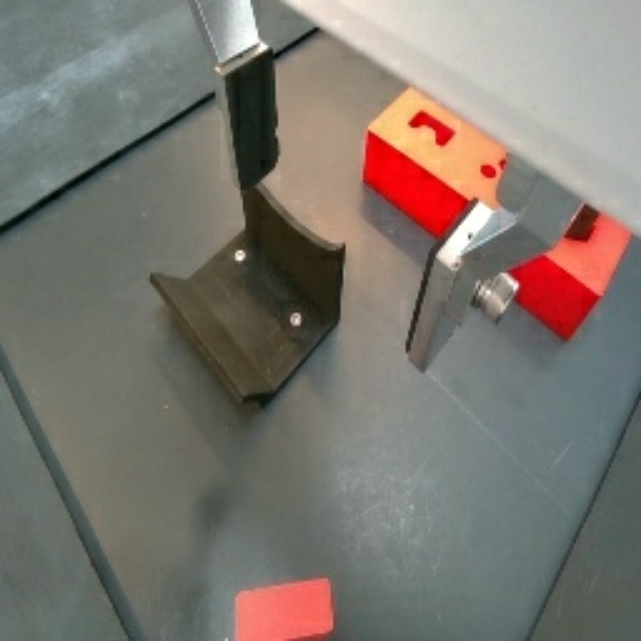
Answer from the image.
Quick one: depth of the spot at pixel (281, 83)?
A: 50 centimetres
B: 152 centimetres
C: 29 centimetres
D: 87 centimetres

A

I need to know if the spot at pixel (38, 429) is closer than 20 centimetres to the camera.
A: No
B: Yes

A

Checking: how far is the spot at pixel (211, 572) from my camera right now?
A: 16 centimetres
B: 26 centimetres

B

